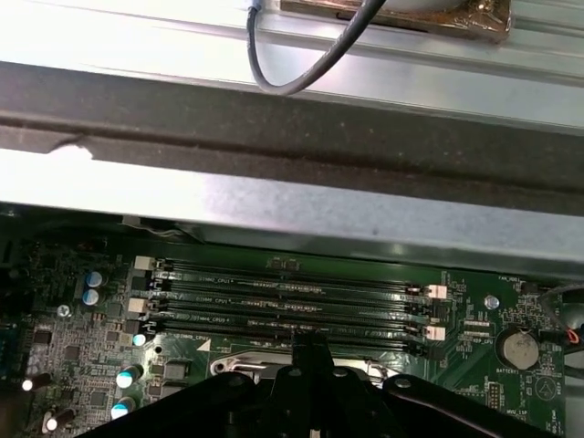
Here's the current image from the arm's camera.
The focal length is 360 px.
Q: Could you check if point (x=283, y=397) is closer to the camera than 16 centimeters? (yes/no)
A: yes
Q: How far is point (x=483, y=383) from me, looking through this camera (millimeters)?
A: approx. 199 millimeters
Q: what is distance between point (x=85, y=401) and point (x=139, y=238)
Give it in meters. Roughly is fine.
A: approx. 0.09 meters
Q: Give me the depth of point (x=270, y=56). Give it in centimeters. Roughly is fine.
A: approx. 24 centimeters
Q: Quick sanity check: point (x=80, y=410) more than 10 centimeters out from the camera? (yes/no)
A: yes
